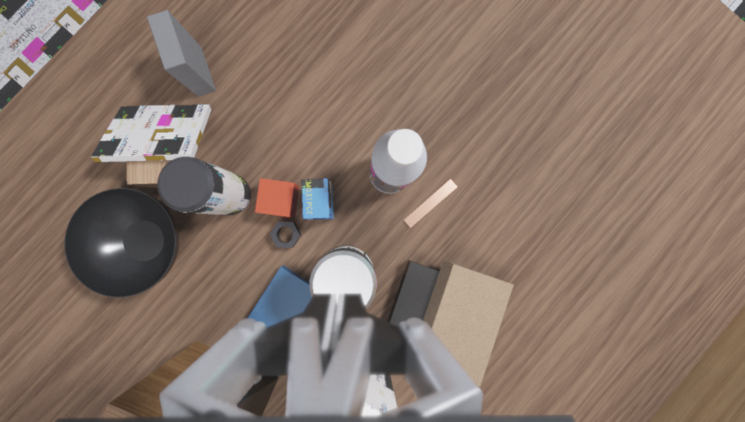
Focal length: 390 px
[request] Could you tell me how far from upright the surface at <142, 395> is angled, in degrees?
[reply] 0
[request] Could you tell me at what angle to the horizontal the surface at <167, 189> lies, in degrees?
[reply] 0
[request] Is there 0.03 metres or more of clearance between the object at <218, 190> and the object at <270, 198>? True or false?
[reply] false
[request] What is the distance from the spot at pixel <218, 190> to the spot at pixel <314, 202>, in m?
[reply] 0.10
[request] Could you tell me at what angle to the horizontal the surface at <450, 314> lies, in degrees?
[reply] 17
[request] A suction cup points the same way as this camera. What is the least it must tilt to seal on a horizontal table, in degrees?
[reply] 3
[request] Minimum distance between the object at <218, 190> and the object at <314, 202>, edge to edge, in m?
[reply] 0.07
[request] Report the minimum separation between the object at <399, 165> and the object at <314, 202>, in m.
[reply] 0.05
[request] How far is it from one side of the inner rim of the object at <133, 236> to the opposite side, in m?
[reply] 0.12
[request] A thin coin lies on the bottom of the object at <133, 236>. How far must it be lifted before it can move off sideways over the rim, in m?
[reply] 0.05
